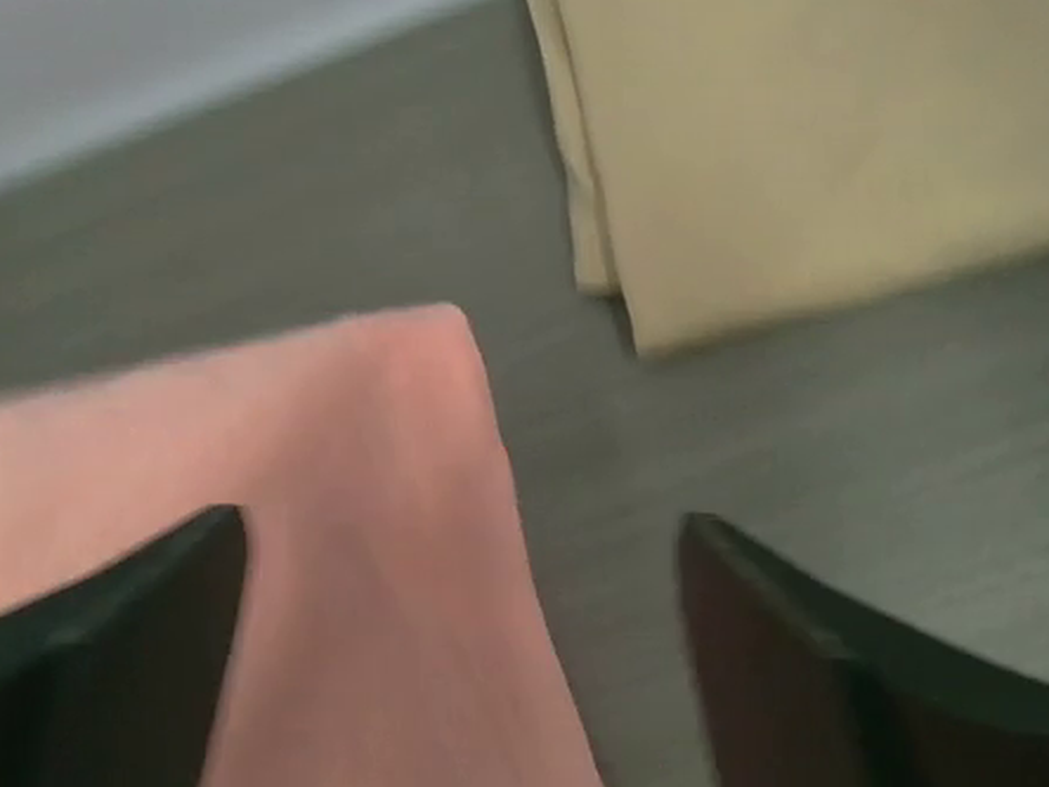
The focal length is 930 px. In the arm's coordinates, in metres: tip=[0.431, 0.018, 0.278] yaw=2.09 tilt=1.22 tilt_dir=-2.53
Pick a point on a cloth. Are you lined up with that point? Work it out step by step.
Cloth: pixel (844, 83)
Spot straight below the gripper: (607, 667)
Error right in the picture ≈ 0.119 m
Error up in the picture ≈ 0.250 m
Picture right, in the arm's axes = (cos(yaw), sin(yaw)) = (cos(2.09), sin(2.09)) = (-0.496, 0.868)
Picture up, in the arm's axes = (-sin(yaw), cos(yaw)) = (-0.868, -0.496)
Move = error right × picture right + error up × picture up = 0.119 × (-0.496, 0.868) + 0.250 × (-0.868, -0.496) = (-0.276, -0.021) m
Goal = tip + move = (0.431, 0.018) + (-0.276, -0.021) = (0.155, -0.003) m
Length of the move = √((-0.276)² + (-0.021)²) = 0.277 m
Lined up (within 0.02 m)? 0.277 ≥ 0.02, so no
